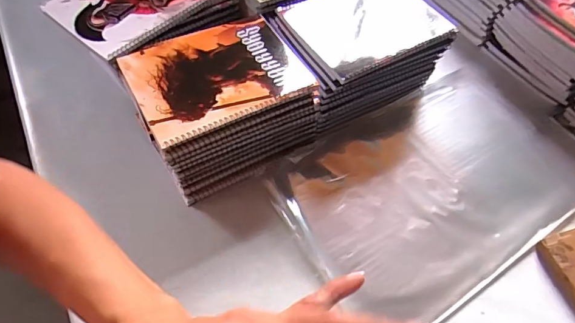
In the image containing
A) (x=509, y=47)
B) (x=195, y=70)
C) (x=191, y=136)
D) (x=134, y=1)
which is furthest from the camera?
(x=509, y=47)

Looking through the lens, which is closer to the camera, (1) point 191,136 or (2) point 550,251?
(1) point 191,136

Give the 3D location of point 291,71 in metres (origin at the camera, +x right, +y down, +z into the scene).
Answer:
(0.004, -0.108, 0.502)

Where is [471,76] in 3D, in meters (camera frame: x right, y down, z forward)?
(0.284, -0.134, 0.674)

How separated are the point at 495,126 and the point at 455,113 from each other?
59 millimetres

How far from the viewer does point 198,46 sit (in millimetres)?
512

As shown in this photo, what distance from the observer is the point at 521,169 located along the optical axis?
596 millimetres

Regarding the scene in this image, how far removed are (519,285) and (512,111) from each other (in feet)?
0.88

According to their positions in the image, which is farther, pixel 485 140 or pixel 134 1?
pixel 485 140

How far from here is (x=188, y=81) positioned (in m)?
0.48

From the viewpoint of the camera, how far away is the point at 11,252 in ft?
0.87

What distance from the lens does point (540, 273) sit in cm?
51.6

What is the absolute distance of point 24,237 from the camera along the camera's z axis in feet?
0.86

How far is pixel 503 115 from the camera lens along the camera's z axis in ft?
2.11

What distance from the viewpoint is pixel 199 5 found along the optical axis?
1.827 feet

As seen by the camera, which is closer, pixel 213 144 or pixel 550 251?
pixel 213 144

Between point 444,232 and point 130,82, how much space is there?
0.42m

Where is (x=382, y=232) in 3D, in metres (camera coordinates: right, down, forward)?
(0.115, 0.086, 0.530)

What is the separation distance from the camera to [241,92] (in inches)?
18.87

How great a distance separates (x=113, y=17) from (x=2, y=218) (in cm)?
34.6

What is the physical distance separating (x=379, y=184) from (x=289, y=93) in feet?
0.58

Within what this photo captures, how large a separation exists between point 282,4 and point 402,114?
0.769ft

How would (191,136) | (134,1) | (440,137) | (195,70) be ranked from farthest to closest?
(440,137) → (134,1) → (195,70) → (191,136)
